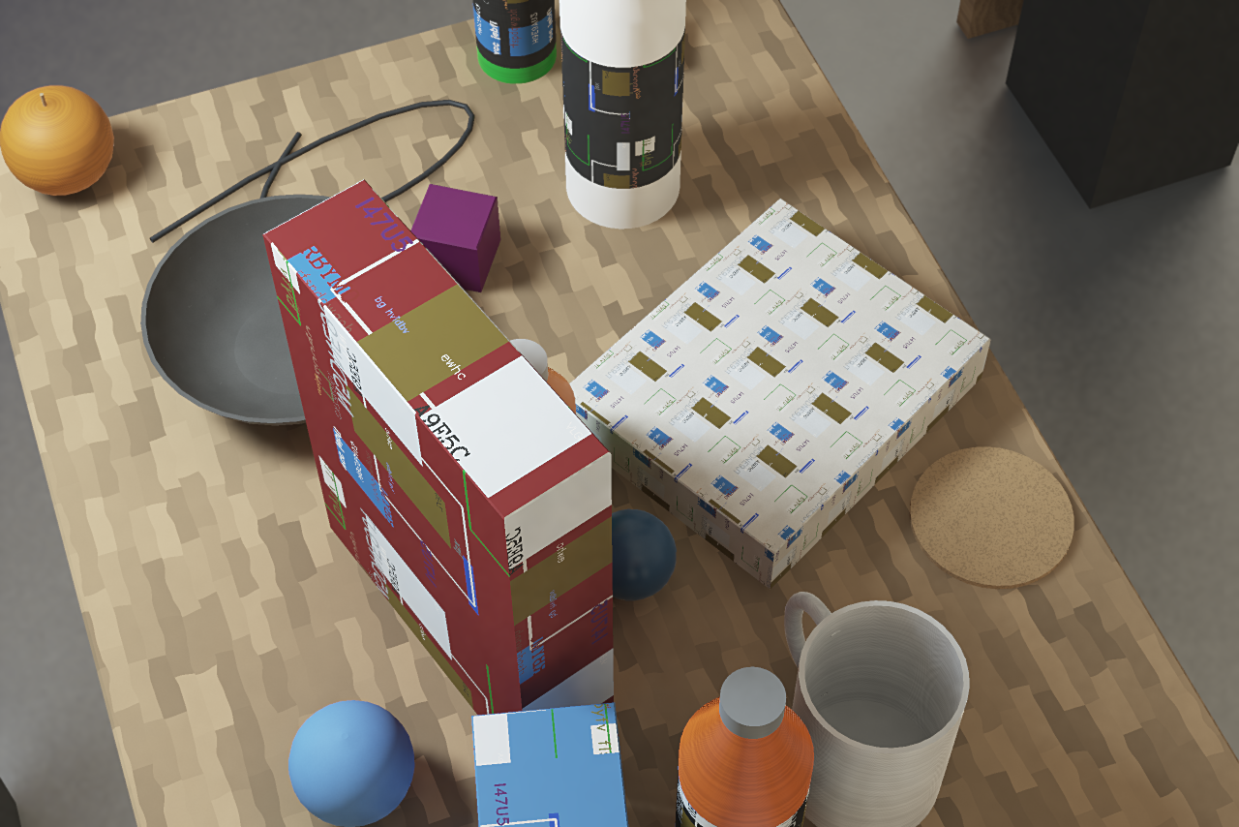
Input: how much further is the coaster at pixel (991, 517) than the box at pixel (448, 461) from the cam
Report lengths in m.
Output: Roughly 0.29m
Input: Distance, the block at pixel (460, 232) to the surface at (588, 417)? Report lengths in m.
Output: Roughly 0.16m
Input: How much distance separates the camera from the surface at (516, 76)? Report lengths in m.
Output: Roughly 1.40m
